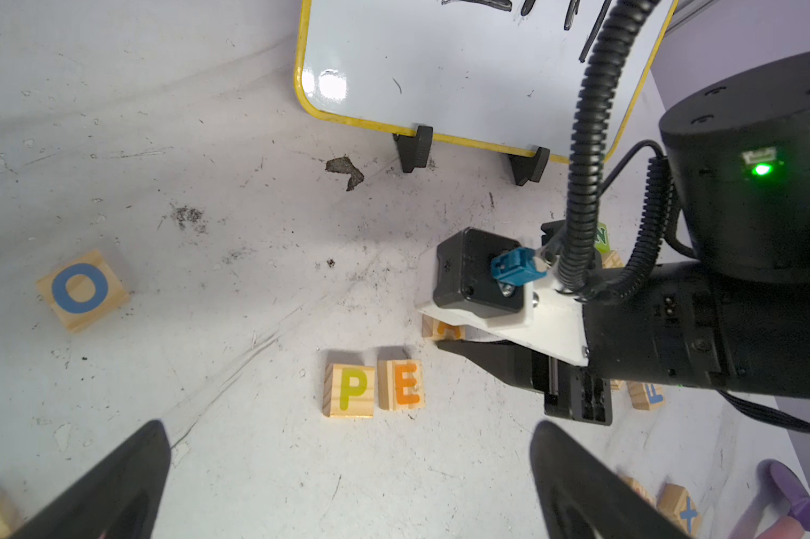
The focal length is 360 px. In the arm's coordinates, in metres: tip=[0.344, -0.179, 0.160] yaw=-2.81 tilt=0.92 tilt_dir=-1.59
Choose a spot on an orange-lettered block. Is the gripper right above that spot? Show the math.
Orange-lettered block: pixel (400, 388)
Going straight down, the gripper lands at: (257, 412)
Gap right in the image ≈ 0.091 m
Gap up in the image ≈ 0.012 m
Image right, in the arm's axes = (cos(yaw), sin(yaw)) = (cos(-2.81), sin(-2.81)) = (-0.946, -0.326)
Image up, in the arm's axes = (-sin(yaw), cos(yaw)) = (0.326, -0.946)
Move = gap right × image right + gap up × image up = 0.091 × (-0.946, -0.326) + 0.012 × (0.326, -0.946) = (-0.082, -0.041) m
Target = tip + move = (0.344, -0.179) + (-0.082, -0.041) = (0.262, -0.220) m
Distance to move = √((-0.082)² + (-0.041)²) = 0.092 m
Lined up (within 0.02 m)? 0.092 ≥ 0.02, so no
